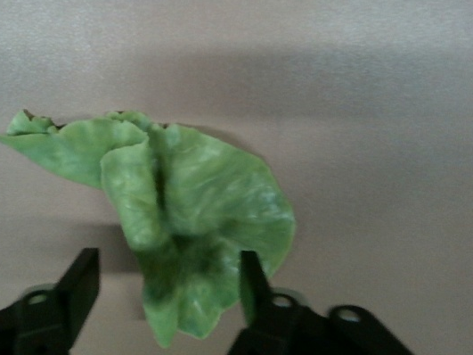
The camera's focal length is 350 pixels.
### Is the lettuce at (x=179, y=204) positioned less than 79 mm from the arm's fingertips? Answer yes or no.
Yes

